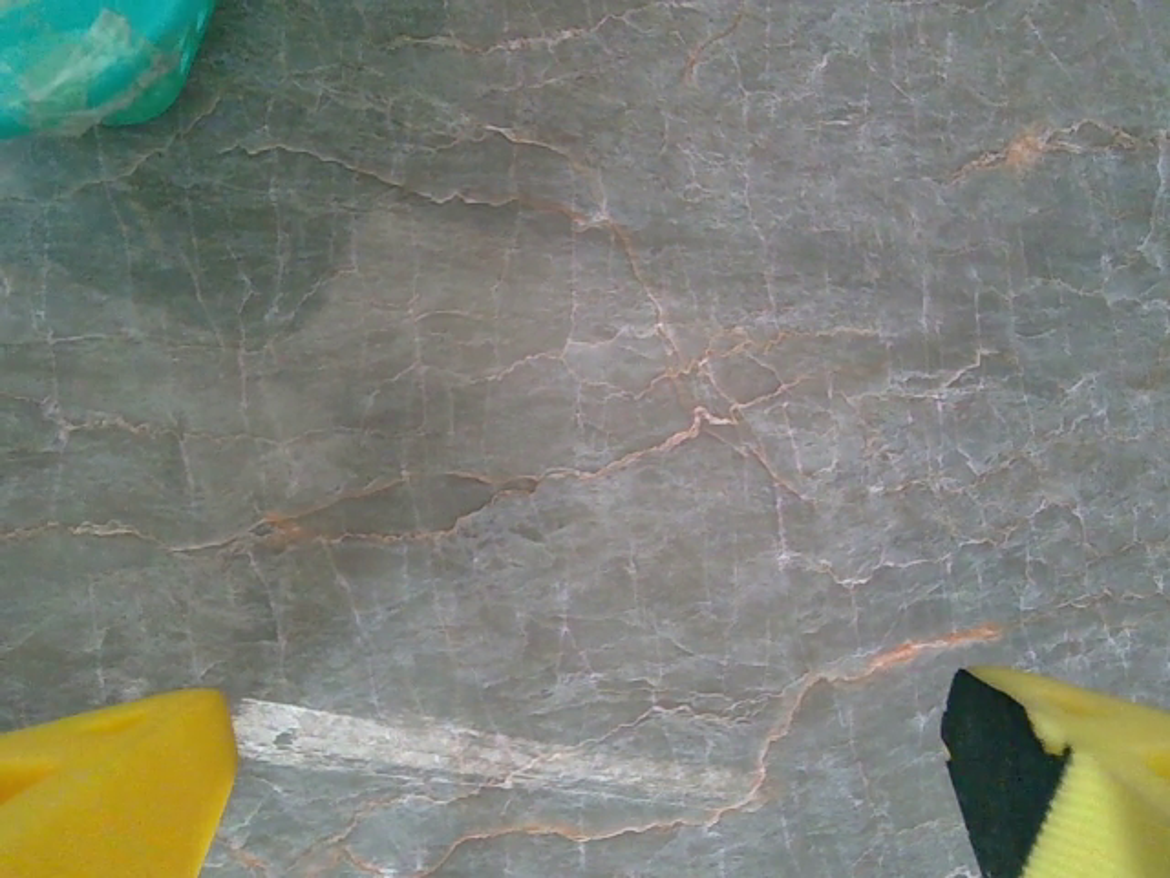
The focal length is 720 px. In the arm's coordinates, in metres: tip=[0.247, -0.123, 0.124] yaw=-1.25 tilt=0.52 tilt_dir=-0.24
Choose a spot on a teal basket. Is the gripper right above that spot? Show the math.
Teal basket: at (83, 63)
Where the gripper would land: (470, 558)
Gap right in the image ≈ -0.059 m
Gap up in the image ≈ 0.082 m
Image right, in the arm's axes = (cos(yaw), sin(yaw)) = (cos(-1.25), sin(-1.25)) = (0.315, -0.949)
Image up, in the arm's axes = (-sin(yaw), cos(yaw)) = (0.949, 0.315)
Move = gap right · image right + gap up · image up = -0.059 · (0.315, -0.949) + 0.082 · (0.949, 0.315) = (0.059, 0.082) m
Target = tip + move = (0.247, -0.123) + (0.059, 0.082) = (0.306, -0.041) m
Length of the move = √(0.059² + 0.082²) = 0.101 m
Lined up (within 0.02 m)? 0.101 ≥ 0.02, so no
